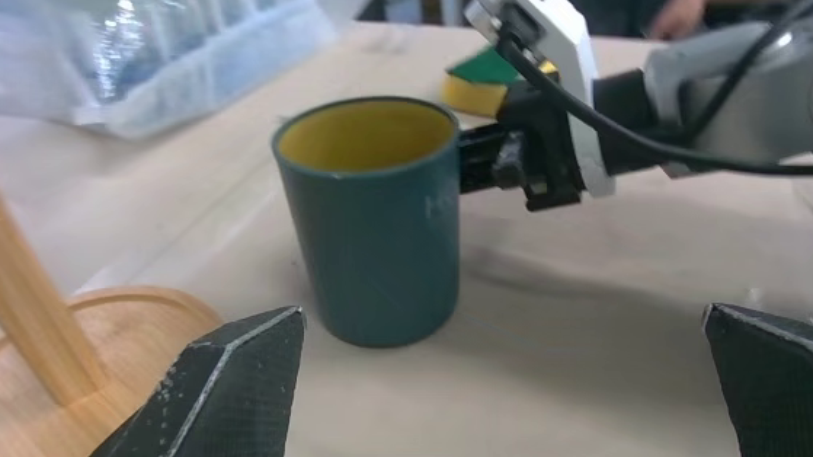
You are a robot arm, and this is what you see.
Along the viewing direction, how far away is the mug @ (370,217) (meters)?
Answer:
Roughly 0.226 m from the viewpoint.
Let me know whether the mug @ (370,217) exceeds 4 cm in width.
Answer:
yep
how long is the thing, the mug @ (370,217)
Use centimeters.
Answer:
It's about 11.4 cm long.
